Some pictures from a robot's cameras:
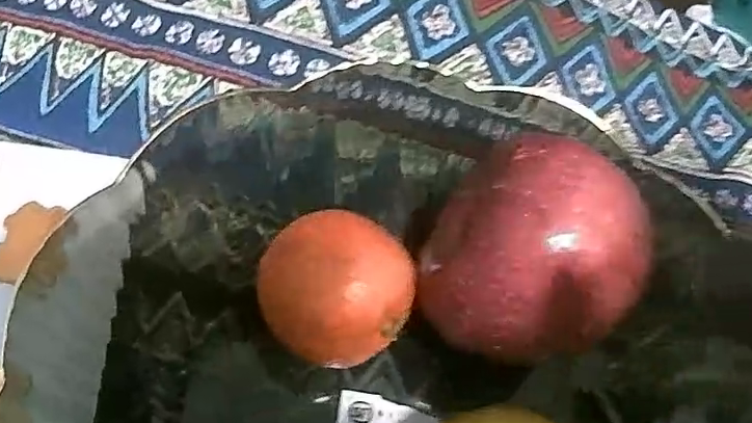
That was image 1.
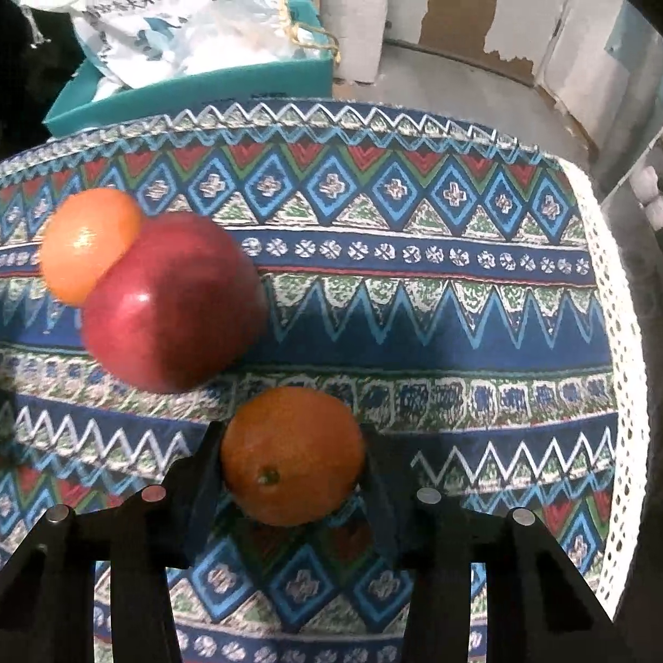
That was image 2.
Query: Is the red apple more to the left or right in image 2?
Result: Left
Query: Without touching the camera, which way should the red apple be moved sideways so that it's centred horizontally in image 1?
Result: Left
